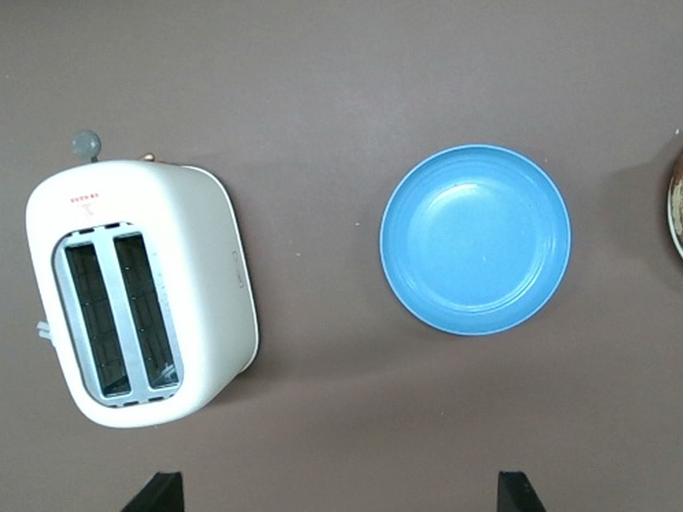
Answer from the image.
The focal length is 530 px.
If the blue plate near (476, 221) were shoved to the left across the picture, would it head toward the edge or the middle? Answer: the middle
If this photo were rotated a quarter turn clockwise, which part would the toaster end up in, top or bottom? Answer: top
If I pad the canvas so the blue plate near (476, 221) ends up centred, which side needs the extra padding, left or right? Answer: right
